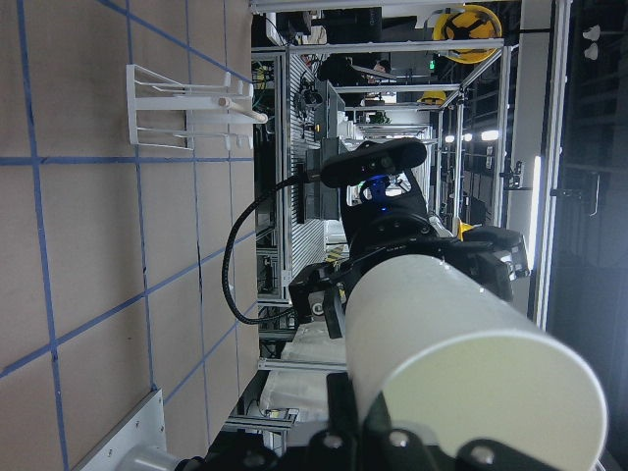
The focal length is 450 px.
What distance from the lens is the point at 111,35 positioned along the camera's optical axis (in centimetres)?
70.9

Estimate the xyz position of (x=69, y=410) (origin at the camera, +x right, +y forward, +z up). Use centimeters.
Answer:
(-34.5, 63.2, -24.1)

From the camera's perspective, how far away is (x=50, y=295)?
0.593 meters

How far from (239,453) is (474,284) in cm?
10.1

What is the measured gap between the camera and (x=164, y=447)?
2.929ft

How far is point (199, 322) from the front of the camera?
1077 millimetres

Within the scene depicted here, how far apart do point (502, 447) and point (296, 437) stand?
7.4cm

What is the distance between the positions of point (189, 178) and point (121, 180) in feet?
0.882

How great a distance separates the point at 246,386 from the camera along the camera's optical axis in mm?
1515

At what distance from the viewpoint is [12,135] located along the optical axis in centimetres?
52.6

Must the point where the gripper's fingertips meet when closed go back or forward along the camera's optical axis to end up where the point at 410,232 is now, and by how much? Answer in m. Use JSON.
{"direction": "forward", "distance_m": 0.172}

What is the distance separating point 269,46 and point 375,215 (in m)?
1.869

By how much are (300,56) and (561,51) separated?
49.95 inches

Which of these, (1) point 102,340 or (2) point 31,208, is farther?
(1) point 102,340

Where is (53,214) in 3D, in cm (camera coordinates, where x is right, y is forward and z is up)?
(-34.5, 59.5, 3.0)

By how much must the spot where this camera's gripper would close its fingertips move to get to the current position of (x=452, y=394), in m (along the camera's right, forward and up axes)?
(0.036, 0.003, 0.001)

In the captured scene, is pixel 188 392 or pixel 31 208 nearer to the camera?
pixel 31 208

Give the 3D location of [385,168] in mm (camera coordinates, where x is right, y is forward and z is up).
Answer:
(54, 361, 55)

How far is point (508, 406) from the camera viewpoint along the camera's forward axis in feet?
0.519

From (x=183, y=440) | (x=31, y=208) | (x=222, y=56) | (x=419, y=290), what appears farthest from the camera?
(x=222, y=56)

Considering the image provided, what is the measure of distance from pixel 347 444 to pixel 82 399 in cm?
67.9

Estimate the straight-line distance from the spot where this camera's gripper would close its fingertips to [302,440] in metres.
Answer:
0.029

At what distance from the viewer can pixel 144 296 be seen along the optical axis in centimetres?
83.0

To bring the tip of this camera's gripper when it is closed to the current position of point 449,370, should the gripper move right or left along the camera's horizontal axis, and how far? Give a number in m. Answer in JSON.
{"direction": "right", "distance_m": 0.034}

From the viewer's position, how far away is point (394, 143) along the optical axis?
359 mm

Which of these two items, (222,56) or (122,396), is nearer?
(122,396)

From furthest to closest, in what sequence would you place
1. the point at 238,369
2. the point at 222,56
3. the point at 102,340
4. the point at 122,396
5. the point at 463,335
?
the point at 238,369 → the point at 222,56 → the point at 122,396 → the point at 102,340 → the point at 463,335
